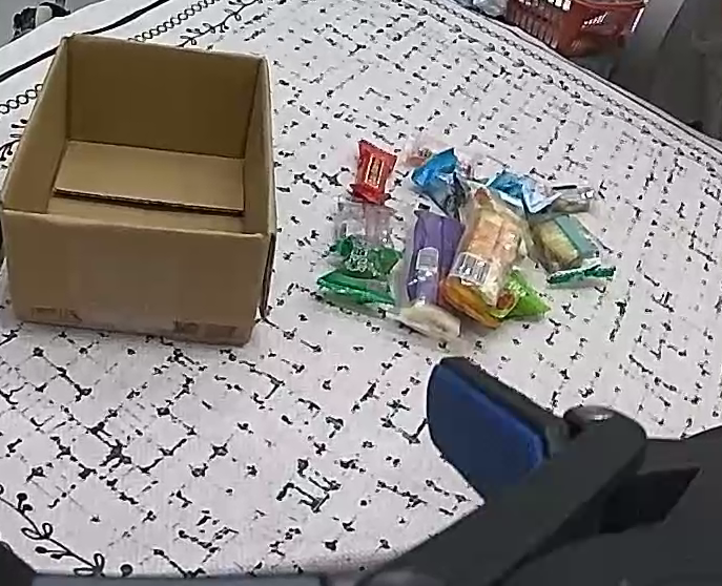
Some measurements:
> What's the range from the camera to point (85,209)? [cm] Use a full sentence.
The estimated depth of point (85,209) from the camera is 51.9 centimeters.
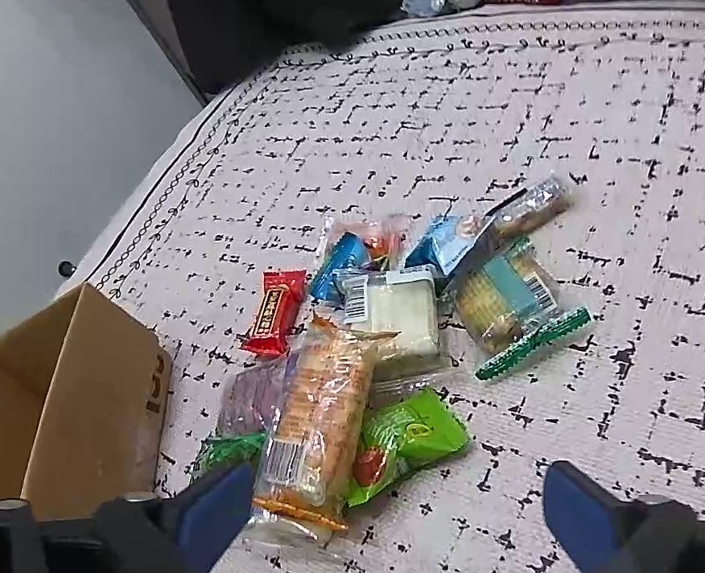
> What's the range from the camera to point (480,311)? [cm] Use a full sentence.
The estimated depth of point (480,311) from the camera is 29.4 centimeters.
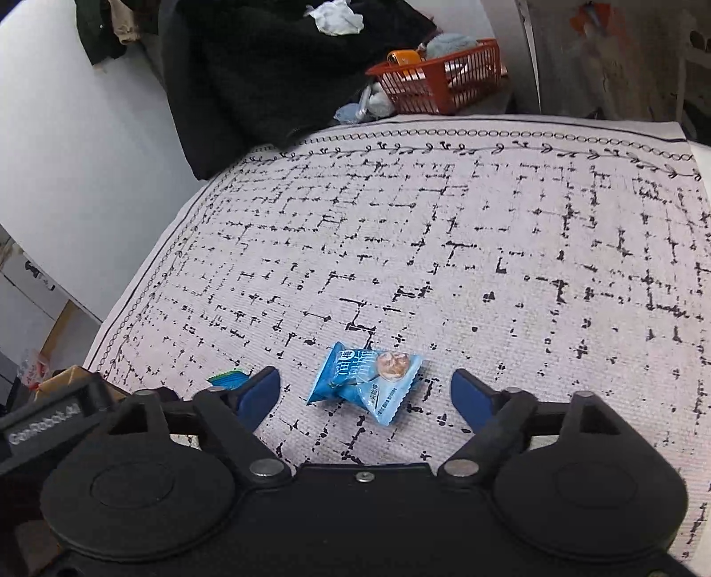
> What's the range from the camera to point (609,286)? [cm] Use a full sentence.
The estimated depth of point (609,286) from the camera is 16.1 centimeters.
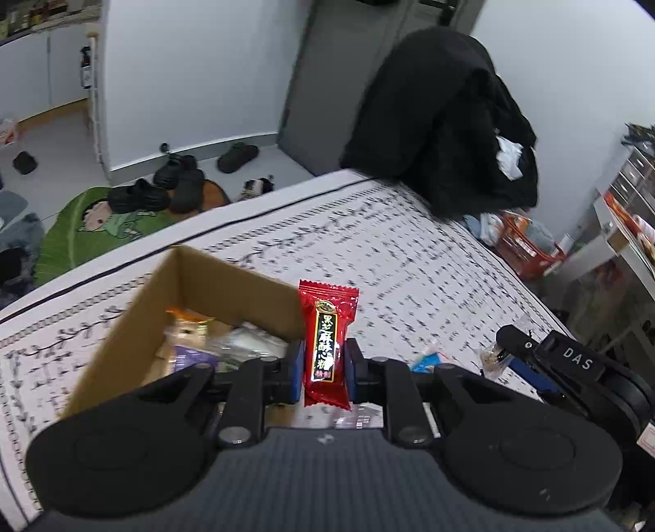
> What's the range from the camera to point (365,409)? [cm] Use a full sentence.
The estimated depth of point (365,409) from the camera is 28.7 centimeters.
